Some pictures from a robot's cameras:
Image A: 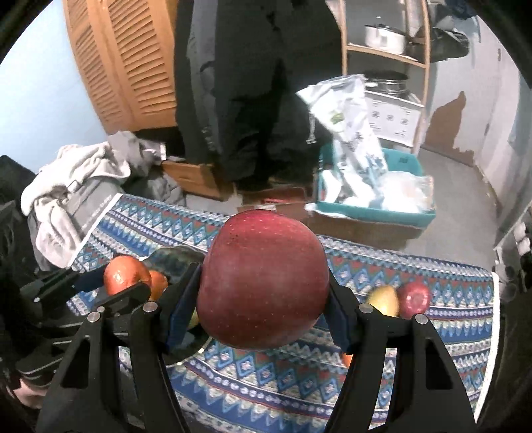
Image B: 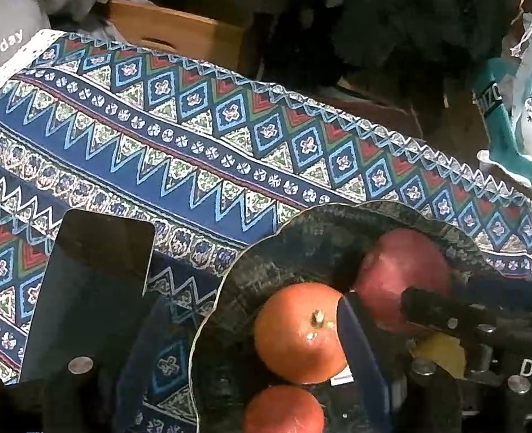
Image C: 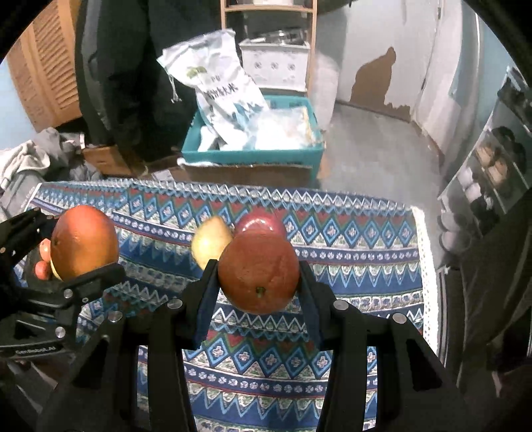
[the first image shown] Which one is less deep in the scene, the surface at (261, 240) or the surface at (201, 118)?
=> The surface at (261, 240) is in front.
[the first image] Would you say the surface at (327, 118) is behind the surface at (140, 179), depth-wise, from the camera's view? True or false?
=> False.
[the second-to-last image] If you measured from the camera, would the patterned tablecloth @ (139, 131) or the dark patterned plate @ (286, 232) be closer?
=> Going with the dark patterned plate.
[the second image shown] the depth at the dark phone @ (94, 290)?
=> Its depth is about 0.208m.
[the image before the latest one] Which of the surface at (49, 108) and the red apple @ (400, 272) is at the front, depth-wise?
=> Should be the red apple @ (400, 272).
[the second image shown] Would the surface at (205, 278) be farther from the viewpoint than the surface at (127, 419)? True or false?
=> True.
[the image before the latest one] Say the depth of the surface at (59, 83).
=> Close to 0.256m.
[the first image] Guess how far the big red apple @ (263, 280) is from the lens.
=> The camera is 0.082m from the big red apple @ (263, 280).
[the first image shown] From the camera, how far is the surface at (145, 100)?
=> It's 0.669m away.
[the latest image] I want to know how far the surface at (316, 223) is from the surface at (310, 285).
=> ~0.248m
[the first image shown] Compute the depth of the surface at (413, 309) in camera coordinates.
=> I'd say 0.235m.
